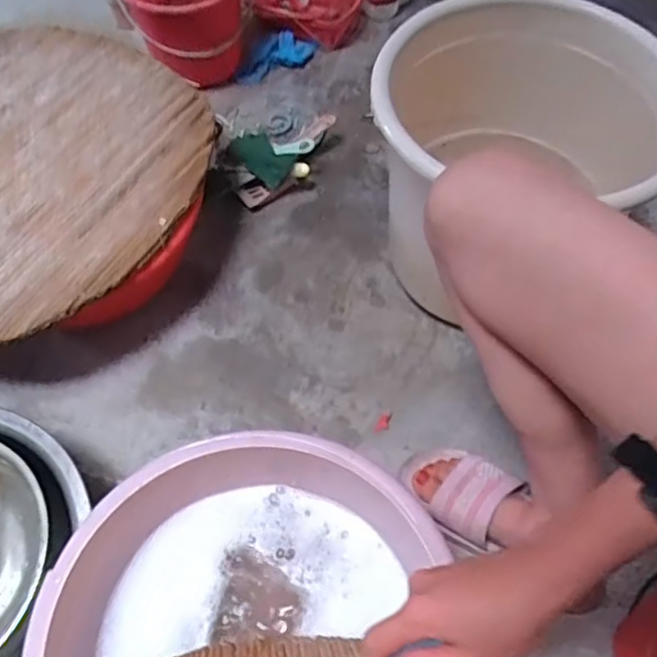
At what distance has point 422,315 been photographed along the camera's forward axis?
0.855 meters

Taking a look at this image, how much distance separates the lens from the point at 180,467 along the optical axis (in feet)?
2.008

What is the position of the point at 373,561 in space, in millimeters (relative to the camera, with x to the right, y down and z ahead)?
(46, 239, 631)

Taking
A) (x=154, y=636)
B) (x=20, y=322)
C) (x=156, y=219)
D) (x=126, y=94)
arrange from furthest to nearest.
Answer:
(x=126, y=94) > (x=156, y=219) > (x=20, y=322) > (x=154, y=636)

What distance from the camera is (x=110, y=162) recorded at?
2.659ft

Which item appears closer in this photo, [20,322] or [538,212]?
[538,212]

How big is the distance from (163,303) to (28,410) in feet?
0.714

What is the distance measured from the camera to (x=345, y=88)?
43.79 inches

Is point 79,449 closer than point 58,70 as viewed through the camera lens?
Yes

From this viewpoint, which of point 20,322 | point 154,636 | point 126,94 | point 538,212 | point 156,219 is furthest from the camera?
point 126,94

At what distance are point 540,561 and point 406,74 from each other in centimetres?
68.5

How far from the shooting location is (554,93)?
79.9 cm

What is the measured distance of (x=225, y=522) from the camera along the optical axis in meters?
0.651

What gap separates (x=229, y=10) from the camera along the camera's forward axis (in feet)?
3.253

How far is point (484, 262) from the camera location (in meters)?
0.466

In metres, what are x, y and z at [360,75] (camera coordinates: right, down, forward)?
(0.062, -0.482, 1.210)

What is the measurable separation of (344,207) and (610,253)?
55.1 centimetres

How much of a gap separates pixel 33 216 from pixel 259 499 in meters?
0.437

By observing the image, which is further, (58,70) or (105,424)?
(58,70)

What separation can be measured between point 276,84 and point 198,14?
182mm

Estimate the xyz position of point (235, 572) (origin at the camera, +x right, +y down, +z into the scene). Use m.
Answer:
(-0.094, 0.249, 0.629)

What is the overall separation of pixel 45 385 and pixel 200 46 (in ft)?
1.907

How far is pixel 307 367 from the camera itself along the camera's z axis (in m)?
0.815
